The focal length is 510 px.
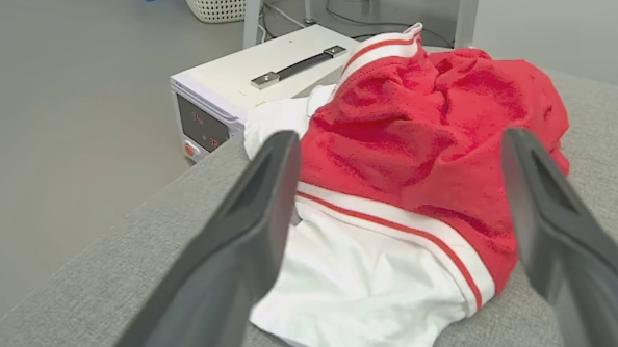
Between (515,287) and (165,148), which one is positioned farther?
(165,148)

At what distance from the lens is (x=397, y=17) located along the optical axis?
1.48 m

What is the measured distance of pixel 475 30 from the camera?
0.73m

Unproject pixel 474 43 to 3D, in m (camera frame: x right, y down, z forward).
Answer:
(0.254, -0.200, 0.739)

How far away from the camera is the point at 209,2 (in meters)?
1.37

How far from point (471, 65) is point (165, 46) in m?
1.18

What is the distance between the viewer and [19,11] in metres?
1.56

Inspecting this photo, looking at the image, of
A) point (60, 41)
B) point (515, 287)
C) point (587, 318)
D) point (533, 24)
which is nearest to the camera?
point (587, 318)

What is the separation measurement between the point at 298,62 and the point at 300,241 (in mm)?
638

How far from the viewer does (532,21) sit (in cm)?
66.4

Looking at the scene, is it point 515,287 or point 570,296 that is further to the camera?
point 515,287

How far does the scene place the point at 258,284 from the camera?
8.4cm

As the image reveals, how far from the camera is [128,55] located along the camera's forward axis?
1.30 meters

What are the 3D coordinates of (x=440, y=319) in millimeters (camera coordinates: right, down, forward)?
(62, 69, 242)

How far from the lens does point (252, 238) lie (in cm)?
8.0

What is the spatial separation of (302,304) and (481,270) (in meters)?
0.09

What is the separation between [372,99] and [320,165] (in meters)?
0.05
